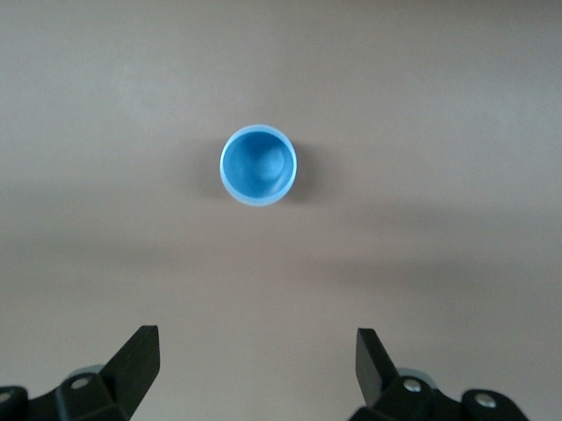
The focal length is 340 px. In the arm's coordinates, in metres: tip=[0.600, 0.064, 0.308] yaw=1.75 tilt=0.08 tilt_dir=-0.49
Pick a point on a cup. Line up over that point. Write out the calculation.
Cup: at (258, 165)
Where the gripper would land: (283, 216)
Offset right in the picture ≈ -0.032 m
Offset up in the picture ≈ 0.070 m
Picture right, in the arm's axes = (cos(yaw), sin(yaw)) = (cos(1.75), sin(1.75)) = (-0.178, 0.984)
Picture up, in the arm's axes = (-sin(yaw), cos(yaw)) = (-0.984, -0.178)
Move = offset right * picture right + offset up * picture up = -0.032 * (-0.178, 0.984) + 0.070 * (-0.984, -0.178) = (-0.063, -0.044) m
New position = tip + move = (0.600, 0.064) + (-0.063, -0.044) = (0.537, 0.020) m
Distance to move = sqrt((-0.063)^2 + (-0.044)^2) = 0.077 m
Lined up to begin with (within 0.02 m)? 0.077 >= 0.02, so no
